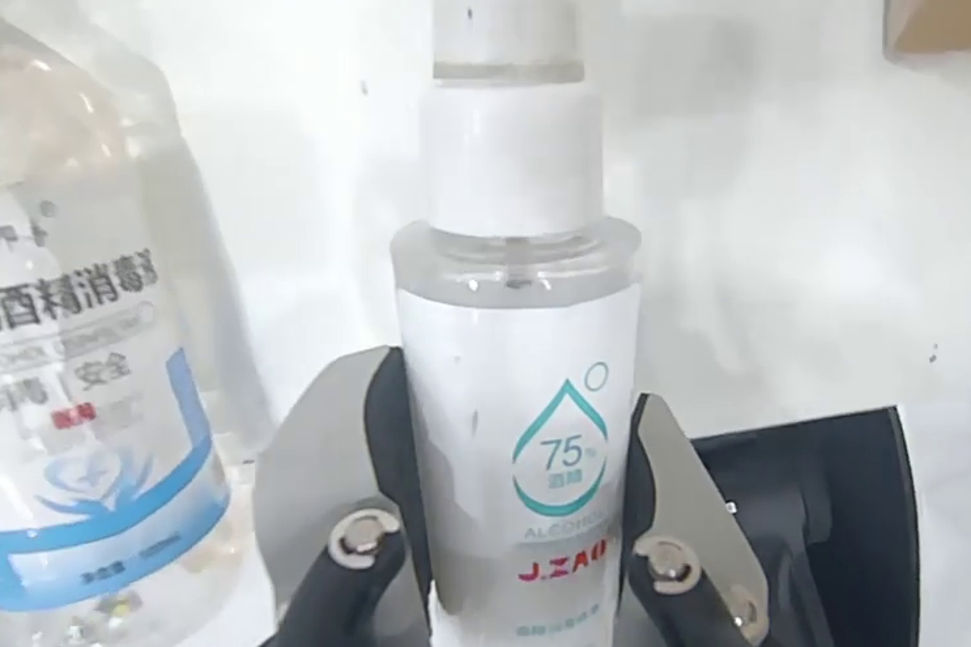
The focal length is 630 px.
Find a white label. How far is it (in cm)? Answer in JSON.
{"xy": [522, 399], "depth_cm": 9.8}
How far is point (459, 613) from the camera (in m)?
0.123
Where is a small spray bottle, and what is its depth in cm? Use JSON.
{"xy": [515, 284], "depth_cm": 9.2}
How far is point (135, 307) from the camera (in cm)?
13.7
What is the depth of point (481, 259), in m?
0.094
